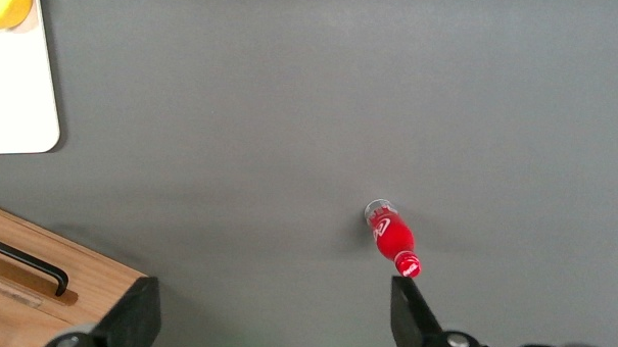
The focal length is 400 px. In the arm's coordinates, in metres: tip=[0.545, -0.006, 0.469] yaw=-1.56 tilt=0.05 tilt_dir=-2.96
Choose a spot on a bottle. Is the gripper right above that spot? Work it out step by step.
Bottle: at (391, 234)
Where the gripper would land: (288, 127)
Error right in the picture ≈ 0.138 m
Error up in the picture ≈ -0.128 m
Picture right, in the arm's axes = (cos(yaw), sin(yaw)) = (cos(-1.56), sin(-1.56)) = (0.011, -1.000)
Picture up, in the arm's axes = (-sin(yaw), cos(yaw)) = (1.000, 0.011)
Move = error right * picture right + error up * picture up = 0.138 * (0.011, -1.000) + (-0.128) * (1.000, 0.011) = (-0.126, -0.139) m
Target = tip + move = (0.545, -0.006) + (-0.126, -0.139) = (0.419, -0.145) m
Distance to move = sqrt((-0.126)^2 + (-0.139)^2) = 0.188 m
Lined up (within 0.02 m)? 0.188 >= 0.02, so no
